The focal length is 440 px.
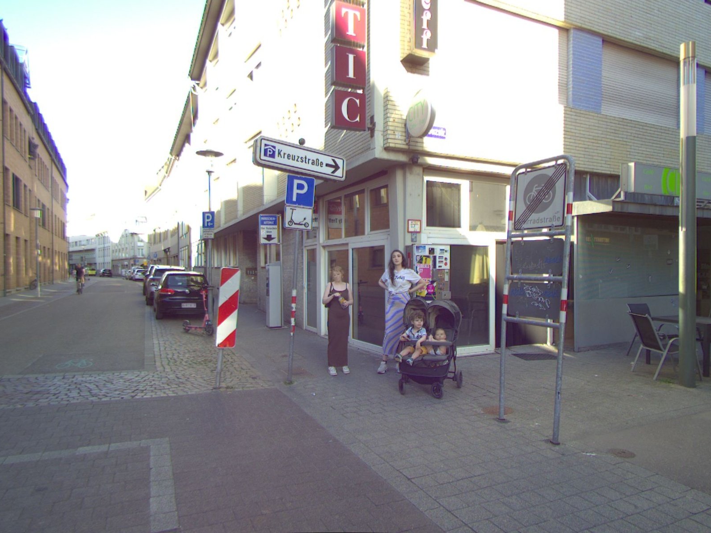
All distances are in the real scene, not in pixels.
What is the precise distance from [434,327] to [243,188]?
36.9 feet

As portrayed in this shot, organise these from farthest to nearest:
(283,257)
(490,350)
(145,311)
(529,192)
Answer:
(145,311) → (283,257) → (490,350) → (529,192)

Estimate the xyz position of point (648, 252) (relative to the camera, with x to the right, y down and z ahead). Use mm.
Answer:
(6137, -284, 9389)

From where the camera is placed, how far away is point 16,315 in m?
13.2

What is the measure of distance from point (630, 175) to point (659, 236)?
2.48 m

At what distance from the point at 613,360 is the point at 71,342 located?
998 centimetres

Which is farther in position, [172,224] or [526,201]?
[172,224]

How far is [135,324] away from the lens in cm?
1133

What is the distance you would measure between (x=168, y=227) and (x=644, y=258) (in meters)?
50.0

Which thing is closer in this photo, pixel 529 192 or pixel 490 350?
pixel 529 192

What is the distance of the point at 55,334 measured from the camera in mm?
9353

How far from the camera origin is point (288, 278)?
11819 mm

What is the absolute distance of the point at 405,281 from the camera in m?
6.58

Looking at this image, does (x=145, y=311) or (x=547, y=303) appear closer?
(x=547, y=303)

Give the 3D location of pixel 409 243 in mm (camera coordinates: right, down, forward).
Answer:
(814, -342, 6739)

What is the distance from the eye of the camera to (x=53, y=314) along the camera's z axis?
13.2 meters

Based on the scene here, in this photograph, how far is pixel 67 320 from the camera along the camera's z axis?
38.2 feet

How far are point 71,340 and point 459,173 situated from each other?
26.6 feet

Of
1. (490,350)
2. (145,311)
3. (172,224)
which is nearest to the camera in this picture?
(490,350)

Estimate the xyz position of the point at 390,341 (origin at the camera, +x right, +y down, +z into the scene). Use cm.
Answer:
(52, 106, 647)

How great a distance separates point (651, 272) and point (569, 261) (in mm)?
2563

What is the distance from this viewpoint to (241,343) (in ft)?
29.8

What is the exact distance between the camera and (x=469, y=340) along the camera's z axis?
315 inches
